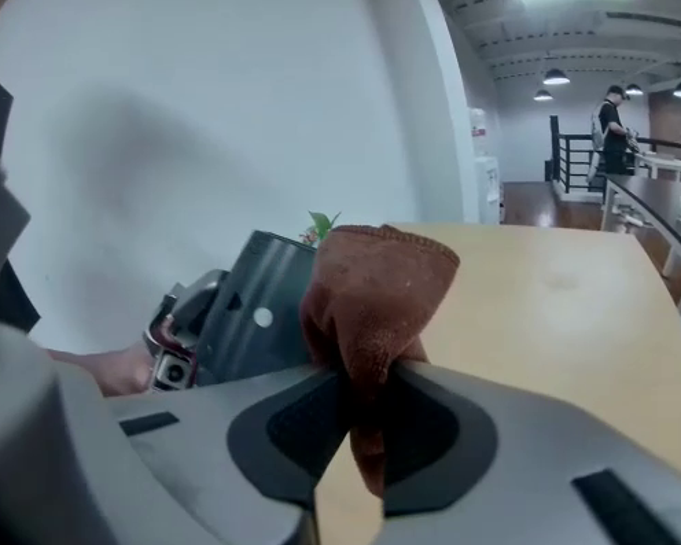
I'd like to know the distance between pixel (352, 63) and pixel (346, 124). (Unit: millimetres) Tell me briefly.
Estimated: 330 millimeters.
Is it pixel (346, 124) or pixel (562, 264) that's farther from the camera? Answer in a sentence.
Pixel (346, 124) is deeper.
Pick the farther one: pixel (352, 63) or pixel (540, 342). Answer in a sentence.
Pixel (352, 63) is further away.
How far is pixel (364, 210) from me, looking through this camera (millimetres)? Answer in a sentence.
I'd say 874 millimeters.
Pixel (220, 111) — depth (millimetres)? Answer in a sentence.
The camera is 440 millimeters from pixel (220, 111).
